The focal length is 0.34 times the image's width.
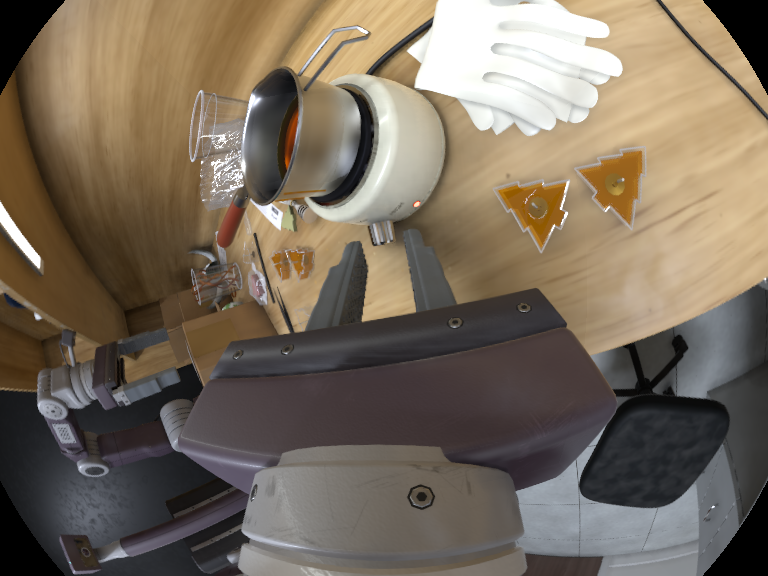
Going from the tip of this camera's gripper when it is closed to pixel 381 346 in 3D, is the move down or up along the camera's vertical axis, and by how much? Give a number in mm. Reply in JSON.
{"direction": "down", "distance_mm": 42}

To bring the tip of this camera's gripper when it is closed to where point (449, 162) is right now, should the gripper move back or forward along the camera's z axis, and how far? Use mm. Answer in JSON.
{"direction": "back", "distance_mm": 19}

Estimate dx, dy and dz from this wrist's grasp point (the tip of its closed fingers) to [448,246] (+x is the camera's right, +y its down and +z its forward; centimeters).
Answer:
(4.6, -0.4, 0.0)

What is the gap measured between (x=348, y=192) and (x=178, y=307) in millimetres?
843

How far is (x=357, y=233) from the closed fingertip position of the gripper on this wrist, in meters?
0.070

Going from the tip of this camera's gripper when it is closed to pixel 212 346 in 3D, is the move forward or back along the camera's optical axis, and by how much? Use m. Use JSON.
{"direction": "forward", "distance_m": 0.176}

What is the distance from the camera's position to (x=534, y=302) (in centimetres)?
6.7

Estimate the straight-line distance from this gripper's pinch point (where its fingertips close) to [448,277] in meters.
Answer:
0.052

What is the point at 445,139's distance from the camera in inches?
6.34

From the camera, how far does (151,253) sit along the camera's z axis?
0.525 meters

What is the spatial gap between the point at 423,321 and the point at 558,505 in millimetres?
1691

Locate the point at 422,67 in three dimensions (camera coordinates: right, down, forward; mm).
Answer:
(27, -153, 132)

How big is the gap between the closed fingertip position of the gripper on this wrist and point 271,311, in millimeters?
337

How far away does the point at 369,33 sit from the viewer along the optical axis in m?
0.074

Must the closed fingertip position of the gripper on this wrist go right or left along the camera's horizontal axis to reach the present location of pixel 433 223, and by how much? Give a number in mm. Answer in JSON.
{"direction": "right", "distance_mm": 36}

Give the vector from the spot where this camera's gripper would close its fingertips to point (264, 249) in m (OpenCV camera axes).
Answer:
(-0.202, -0.038, 0.217)

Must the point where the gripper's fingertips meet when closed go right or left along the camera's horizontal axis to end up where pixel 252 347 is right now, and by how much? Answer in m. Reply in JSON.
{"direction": "left", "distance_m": 0.046}

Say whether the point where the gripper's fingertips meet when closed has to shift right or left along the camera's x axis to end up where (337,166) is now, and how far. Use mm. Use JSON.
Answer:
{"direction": "left", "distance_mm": 26}

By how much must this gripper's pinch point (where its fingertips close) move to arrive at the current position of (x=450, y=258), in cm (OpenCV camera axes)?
(4.8, 0.5, 0.1)

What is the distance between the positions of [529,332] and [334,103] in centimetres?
13.3
